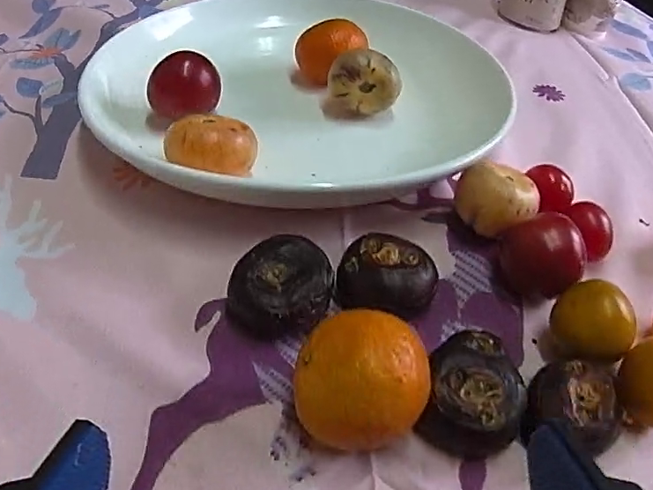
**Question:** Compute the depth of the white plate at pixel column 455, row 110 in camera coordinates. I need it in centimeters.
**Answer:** It's about 31 centimeters away.

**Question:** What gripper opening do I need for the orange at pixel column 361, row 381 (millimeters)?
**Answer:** Somewhere near 43 millimeters.

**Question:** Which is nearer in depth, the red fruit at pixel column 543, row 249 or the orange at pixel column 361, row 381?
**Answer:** That's the orange.

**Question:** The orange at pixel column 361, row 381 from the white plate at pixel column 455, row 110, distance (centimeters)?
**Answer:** My estimate is 22 centimeters.

